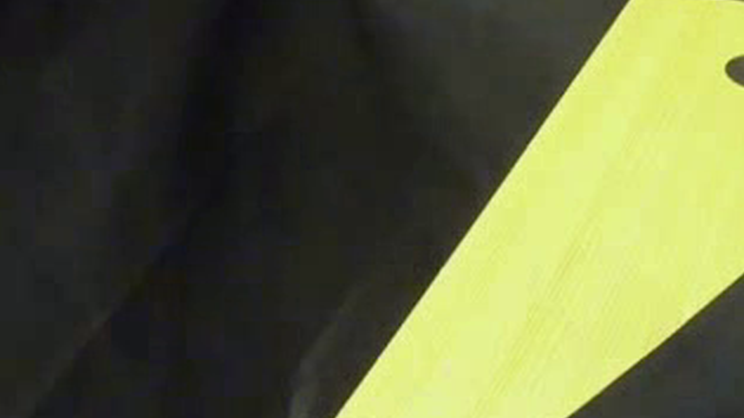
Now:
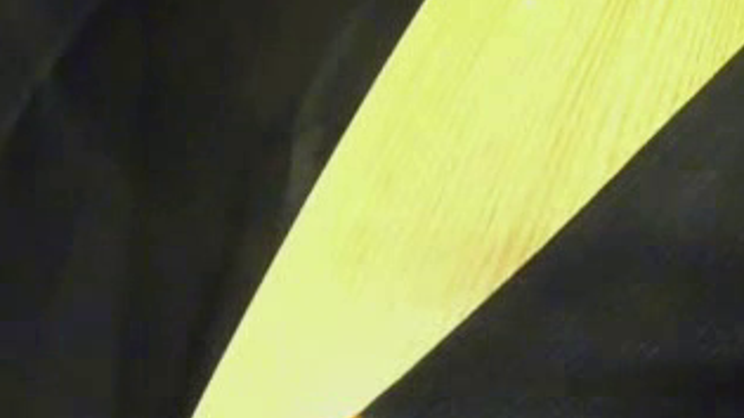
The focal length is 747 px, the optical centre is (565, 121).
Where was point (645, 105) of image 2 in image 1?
out of view
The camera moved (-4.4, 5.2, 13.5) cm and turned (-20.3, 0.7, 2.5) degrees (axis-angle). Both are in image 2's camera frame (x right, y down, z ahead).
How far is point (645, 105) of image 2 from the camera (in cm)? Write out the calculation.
Match in image 1: out of view, so can't triangulate
Estimated depth ≈ 22.6 cm
